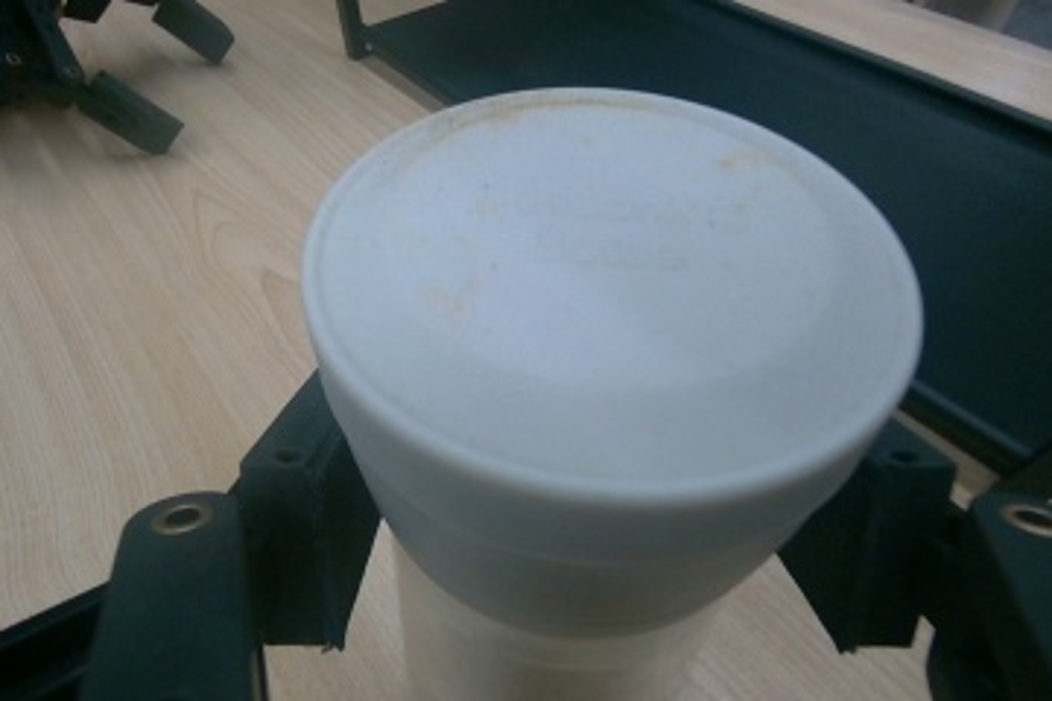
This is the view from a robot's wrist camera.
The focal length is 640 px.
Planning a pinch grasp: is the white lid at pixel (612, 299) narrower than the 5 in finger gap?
Yes.
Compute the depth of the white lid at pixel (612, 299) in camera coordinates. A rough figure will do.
The depth is 0.06 m.
